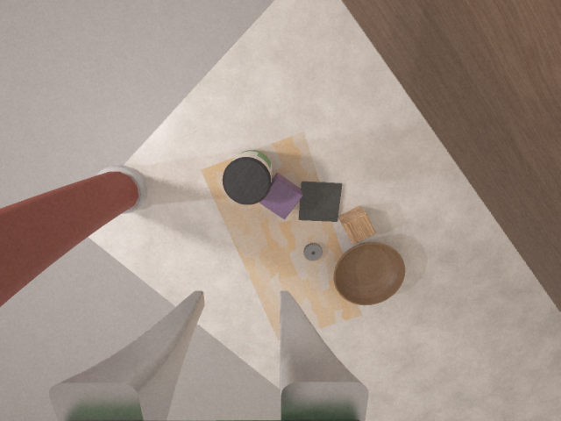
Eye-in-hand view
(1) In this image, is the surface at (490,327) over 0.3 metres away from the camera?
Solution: Yep.
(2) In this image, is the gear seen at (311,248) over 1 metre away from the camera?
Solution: Nope.
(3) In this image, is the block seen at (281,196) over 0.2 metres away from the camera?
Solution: Yep.
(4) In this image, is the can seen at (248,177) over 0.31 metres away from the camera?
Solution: Yep.
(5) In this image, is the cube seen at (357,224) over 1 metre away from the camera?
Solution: Nope.
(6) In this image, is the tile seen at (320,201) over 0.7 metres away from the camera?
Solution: Nope.
